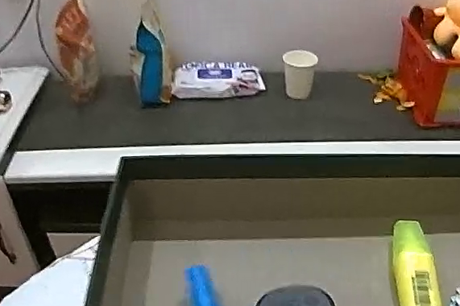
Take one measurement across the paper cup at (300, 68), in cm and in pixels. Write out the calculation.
Actual size ≈ 10.8 cm
Endpoints: (300, 50), (300, 100)
Size in pixels = 100 − 50 = 50 px
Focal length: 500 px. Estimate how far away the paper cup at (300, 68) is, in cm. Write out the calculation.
Depth = focal length × actual size / size in pixels = 500 × 10.8 / 50 = 108.0 cm
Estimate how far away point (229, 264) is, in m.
0.31
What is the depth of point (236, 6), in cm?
105.6
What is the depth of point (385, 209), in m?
0.33
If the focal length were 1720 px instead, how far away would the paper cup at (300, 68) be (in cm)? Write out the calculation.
Depth = focal length × actual size / size in pixels = 1720 × 10.8 / 50 = 371.5 cm
